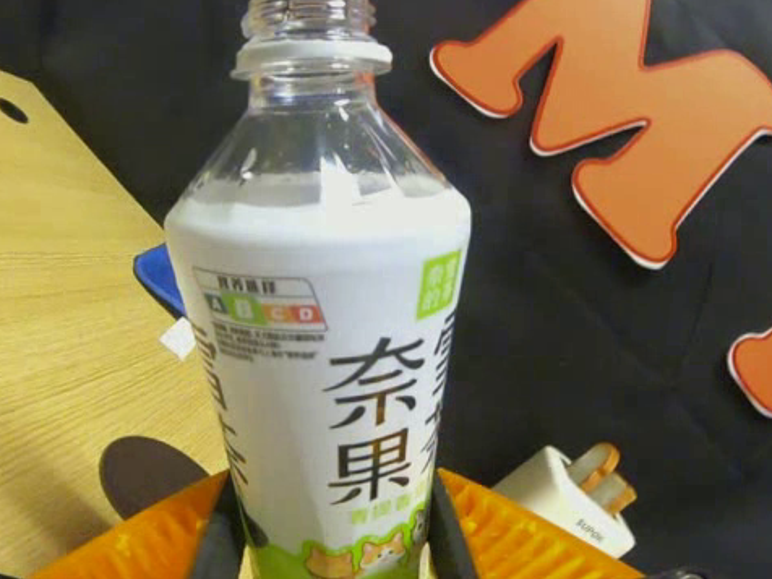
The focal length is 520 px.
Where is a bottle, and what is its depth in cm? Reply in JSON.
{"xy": [321, 216], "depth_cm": 8.1}
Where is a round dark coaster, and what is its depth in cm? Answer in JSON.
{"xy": [150, 467], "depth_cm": 28.9}
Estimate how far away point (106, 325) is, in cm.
39.4
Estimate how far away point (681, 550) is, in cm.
47.8
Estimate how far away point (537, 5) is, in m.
0.53
